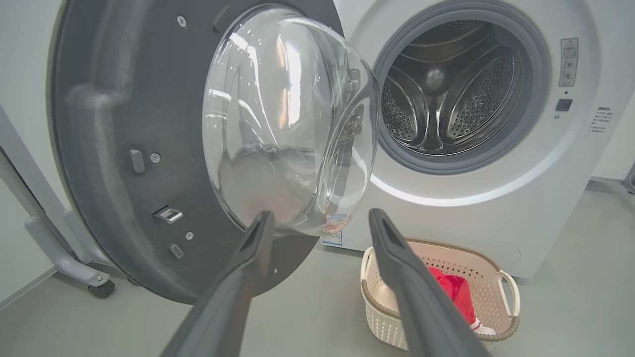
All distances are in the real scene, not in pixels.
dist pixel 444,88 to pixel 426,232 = 35 centimetres
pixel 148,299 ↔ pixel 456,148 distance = 79 centimetres
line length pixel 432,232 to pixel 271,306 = 44 centimetres
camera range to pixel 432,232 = 62 centimetres
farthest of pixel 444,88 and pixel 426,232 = pixel 426,232
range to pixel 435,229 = 62 centimetres
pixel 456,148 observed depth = 56 centimetres
